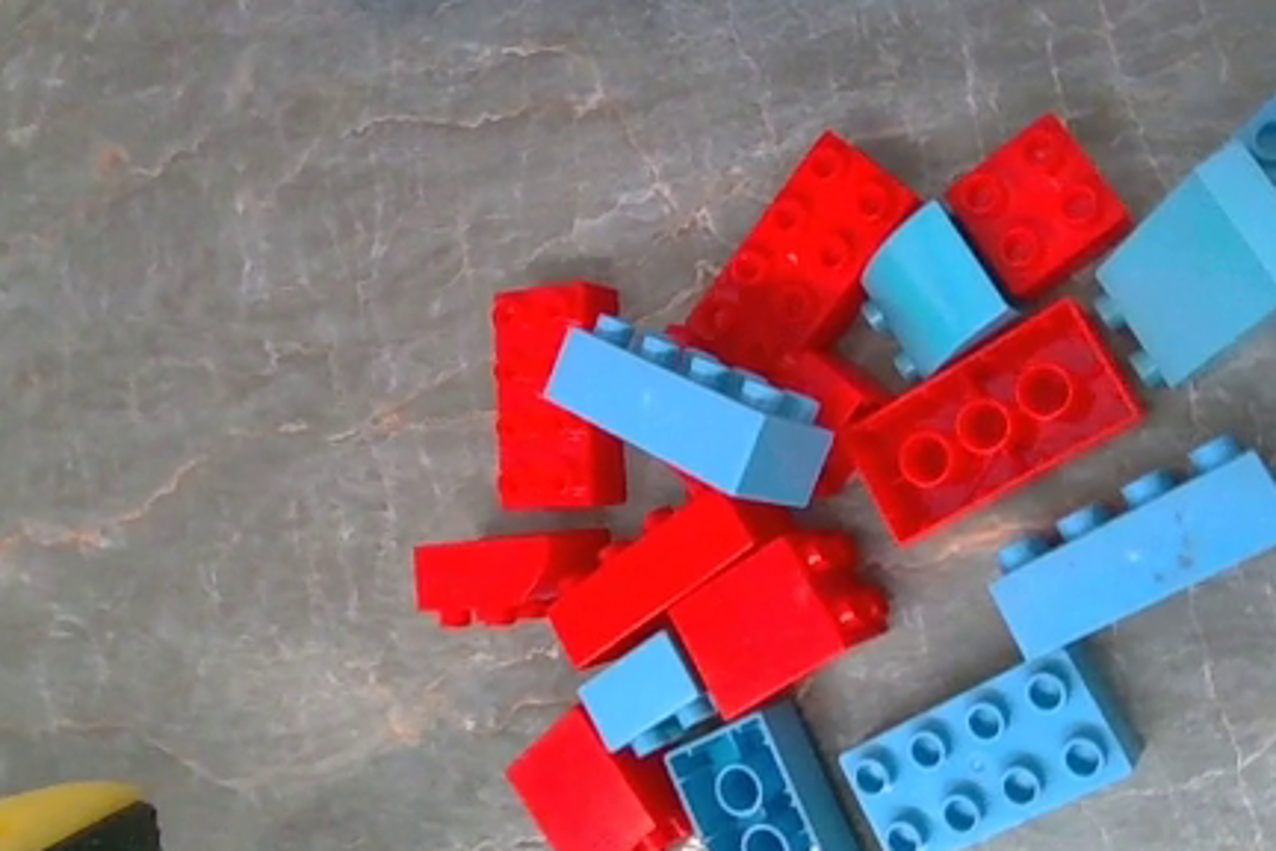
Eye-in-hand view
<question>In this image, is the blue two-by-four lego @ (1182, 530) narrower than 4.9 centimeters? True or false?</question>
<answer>True.</answer>
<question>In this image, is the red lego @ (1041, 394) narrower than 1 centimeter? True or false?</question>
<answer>False.</answer>
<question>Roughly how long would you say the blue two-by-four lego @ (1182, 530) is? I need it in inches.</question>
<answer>Somewhere around 2.5 inches.</answer>
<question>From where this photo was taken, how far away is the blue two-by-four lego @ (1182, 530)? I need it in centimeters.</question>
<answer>Close to 24.0 centimeters.</answer>
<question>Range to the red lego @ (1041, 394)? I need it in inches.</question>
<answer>Roughly 10.5 inches from the viewpoint.</answer>
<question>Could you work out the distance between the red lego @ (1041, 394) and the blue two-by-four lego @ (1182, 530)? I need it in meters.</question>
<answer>roughly 0.045 meters</answer>
